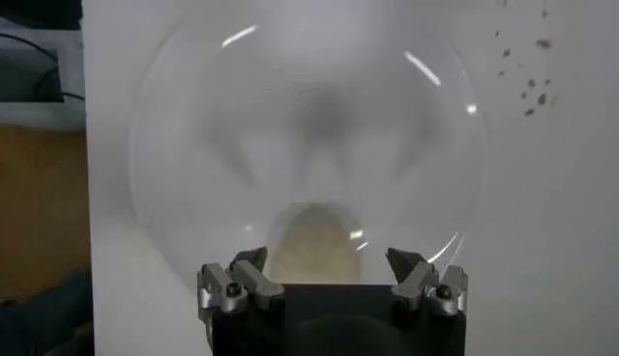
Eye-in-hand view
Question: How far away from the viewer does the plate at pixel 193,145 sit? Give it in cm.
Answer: About 29.3cm

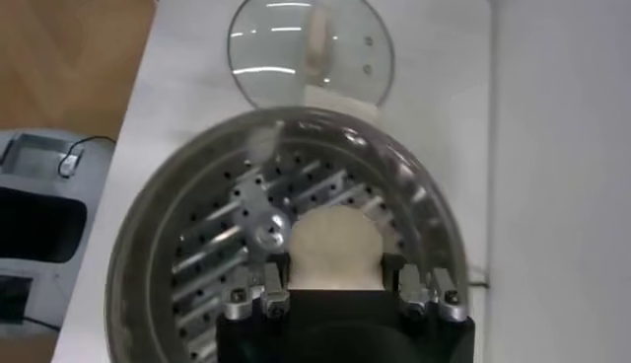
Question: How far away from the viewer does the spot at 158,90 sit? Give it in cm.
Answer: About 50.8cm

